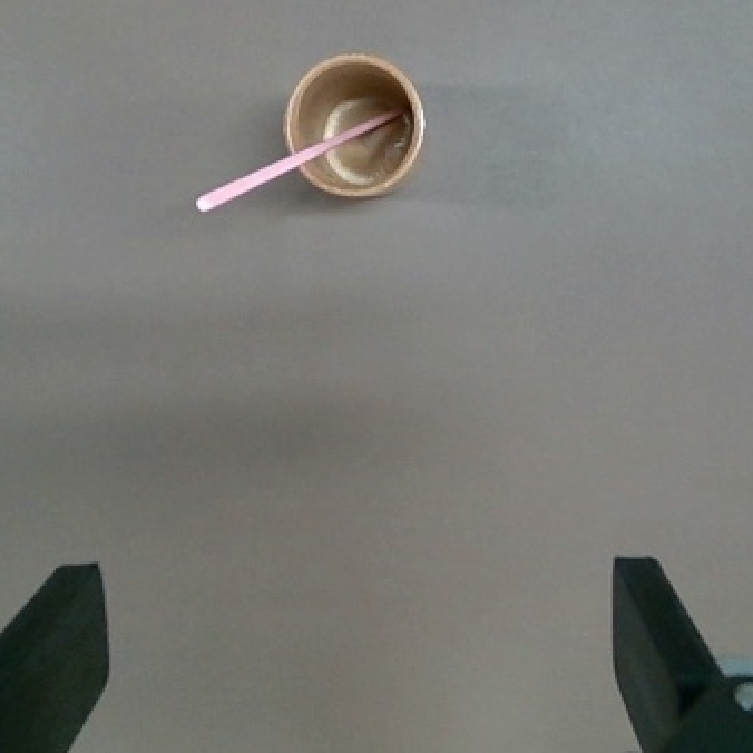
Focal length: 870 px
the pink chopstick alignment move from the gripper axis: 2.4 inches to the left, 2.9 inches up
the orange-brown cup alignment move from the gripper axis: 1.2 inches to the left, 4.9 inches up
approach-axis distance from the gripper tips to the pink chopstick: 12.7 inches
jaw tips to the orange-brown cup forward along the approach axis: 16.1 inches
